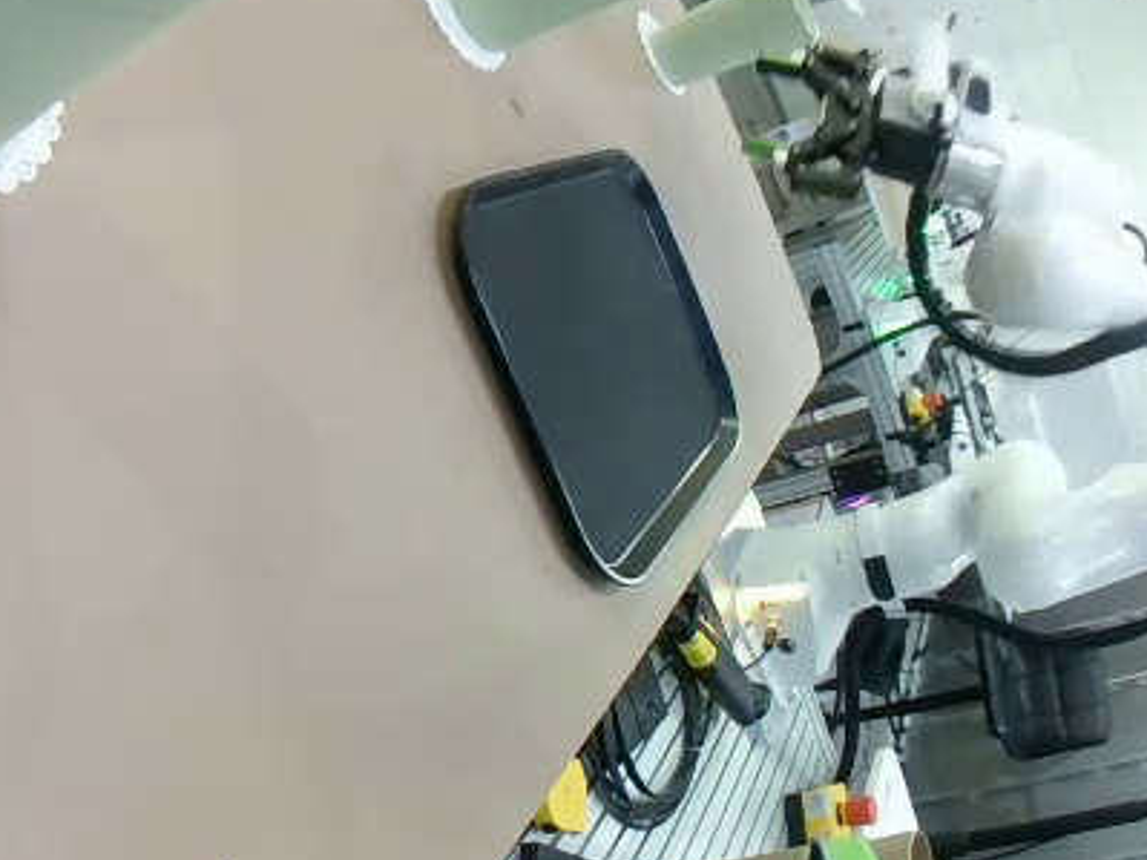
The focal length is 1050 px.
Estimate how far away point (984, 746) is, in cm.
397.2
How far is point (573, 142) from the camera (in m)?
0.75
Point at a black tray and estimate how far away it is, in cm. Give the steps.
Location: (573, 277)
Edges: (530, 170), (677, 527)
Apparent size = sqrt((677 - 530)**2 + (527 - 170)**2) = 386 px
True size ~ 26.2 cm
Distance from the camera = focal length * true size / apparent size = 1050 * 26.2 / 386 = 71.3 cm
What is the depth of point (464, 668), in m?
0.50
